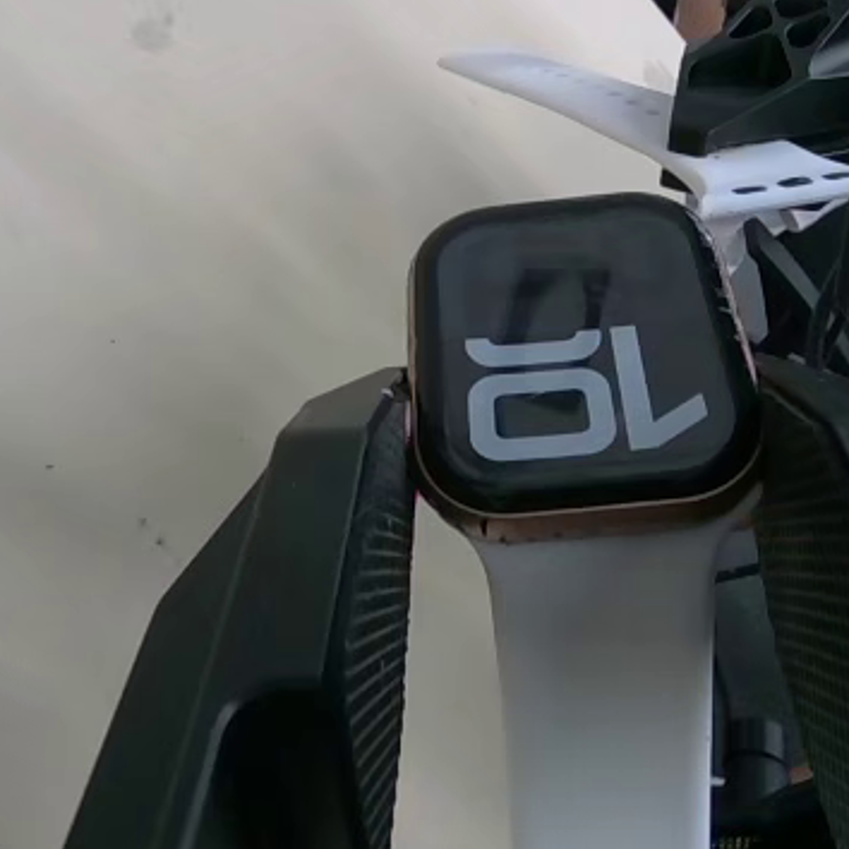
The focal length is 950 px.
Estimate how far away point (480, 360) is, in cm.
9.6
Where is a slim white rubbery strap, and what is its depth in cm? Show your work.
Location: (605, 619)
Edges: (506, 721), (711, 699)
Span in the image = √((711 − 506)² + (721 − 699)²) = 206 px
Physical span ≈ 2.0 cm
Depth = focal length × physical span ÷ span in the image = 950 × 2.0 ÷ 206 = 9.2 cm
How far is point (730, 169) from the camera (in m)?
0.119
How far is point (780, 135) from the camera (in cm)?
13.0
